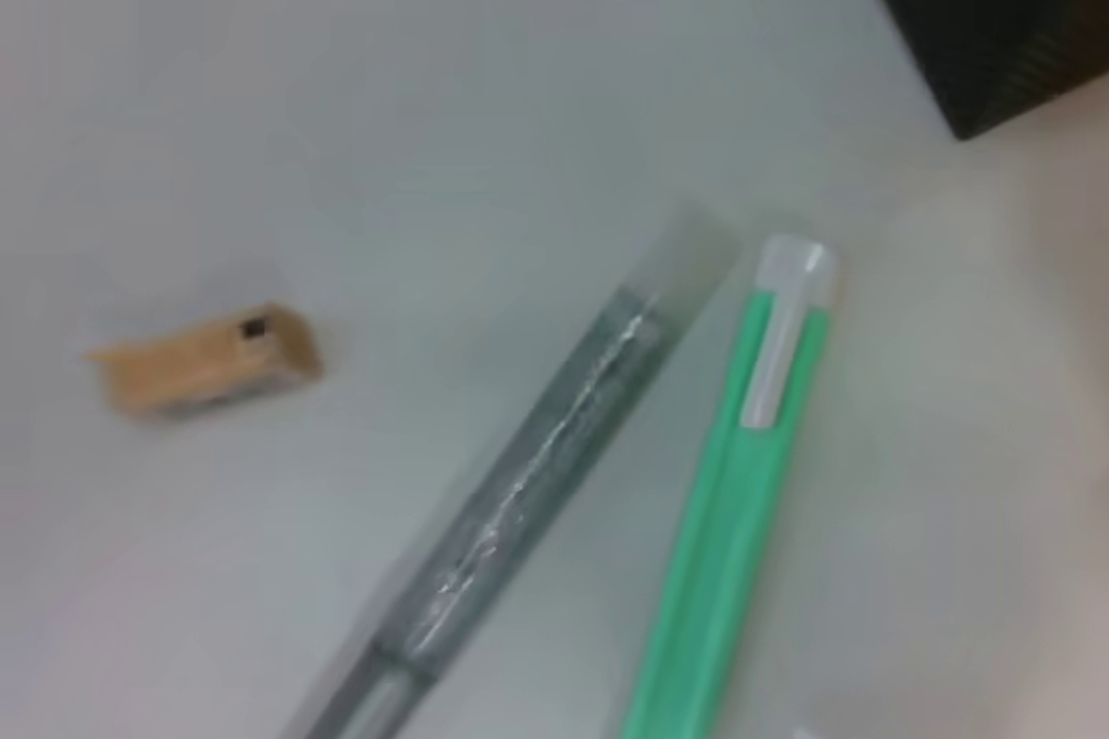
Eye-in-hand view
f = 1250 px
How wide should I open the fingers to get around the eraser? I need it in centimeters. Leave out the unit.
1.4
So how far away from us is the eraser in this picture? I need it in centimeters. Leave out the unit.
22.0
